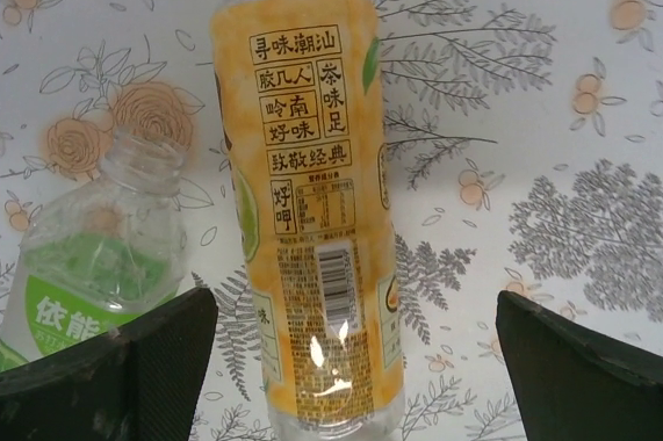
the bottle at pixel <102, 248> horizontal offset from tool tip (centimeters; use signs: + is right)	-11.1
